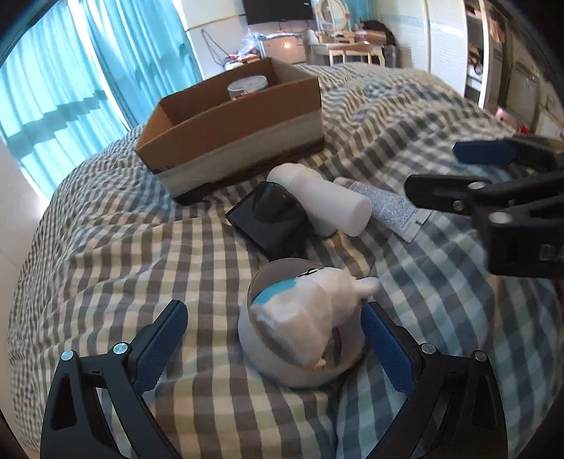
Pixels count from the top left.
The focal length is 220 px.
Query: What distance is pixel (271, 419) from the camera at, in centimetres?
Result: Roughly 7.9 cm from the viewpoint.
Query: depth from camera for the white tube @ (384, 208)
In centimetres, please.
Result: The depth is 16.0 cm.
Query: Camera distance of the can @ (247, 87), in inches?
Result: 9.9 in.
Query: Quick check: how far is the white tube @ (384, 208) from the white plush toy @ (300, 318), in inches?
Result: Approximately 4.8 in.
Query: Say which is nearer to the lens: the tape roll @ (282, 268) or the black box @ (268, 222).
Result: I'd say the tape roll.
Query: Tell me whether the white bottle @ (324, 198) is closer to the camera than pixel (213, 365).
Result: Nope.
